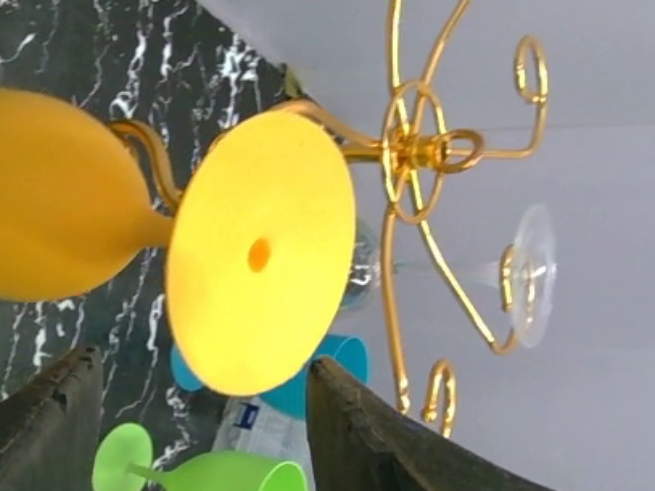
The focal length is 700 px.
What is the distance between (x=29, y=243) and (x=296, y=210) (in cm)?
9.4

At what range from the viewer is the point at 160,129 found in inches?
24.25

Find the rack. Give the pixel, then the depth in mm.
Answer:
(419,150), 285 mm

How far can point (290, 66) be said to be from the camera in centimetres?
78.5

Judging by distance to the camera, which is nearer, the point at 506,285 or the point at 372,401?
the point at 372,401

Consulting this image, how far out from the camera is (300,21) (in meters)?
0.69

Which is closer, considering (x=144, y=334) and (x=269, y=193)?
(x=269, y=193)

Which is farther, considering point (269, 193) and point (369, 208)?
point (369, 208)

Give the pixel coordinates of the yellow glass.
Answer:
[10, 198]

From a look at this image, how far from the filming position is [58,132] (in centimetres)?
22.7

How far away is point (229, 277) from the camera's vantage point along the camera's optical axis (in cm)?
17.5

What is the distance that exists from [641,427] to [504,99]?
1.183 feet

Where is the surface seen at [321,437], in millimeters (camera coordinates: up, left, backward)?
(-34, 2, -124)

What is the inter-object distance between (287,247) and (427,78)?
13.8 centimetres

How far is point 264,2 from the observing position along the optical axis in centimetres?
66.0

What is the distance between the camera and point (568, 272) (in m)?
0.79

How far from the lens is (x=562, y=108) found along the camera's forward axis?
0.80 m

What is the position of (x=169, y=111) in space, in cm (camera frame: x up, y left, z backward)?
(12.2, 14.5, -62.7)

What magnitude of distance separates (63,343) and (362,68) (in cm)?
44.0
